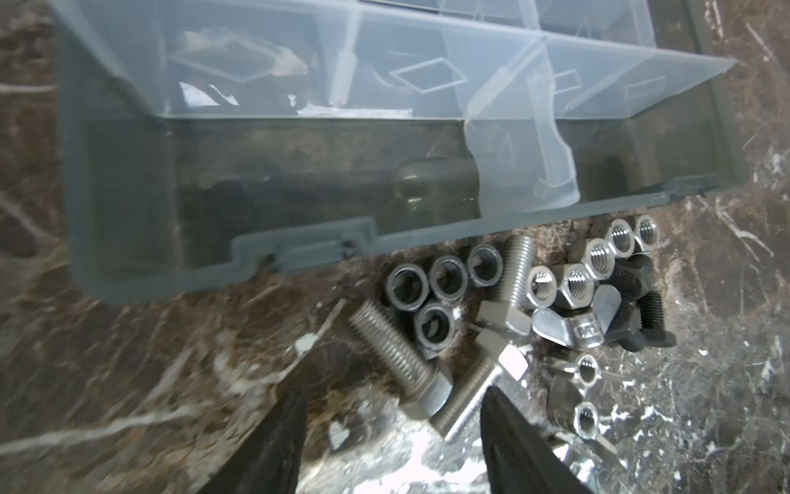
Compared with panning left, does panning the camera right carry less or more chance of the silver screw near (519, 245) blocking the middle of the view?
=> more
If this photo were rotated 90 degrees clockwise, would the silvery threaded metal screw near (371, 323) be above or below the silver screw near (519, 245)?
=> above
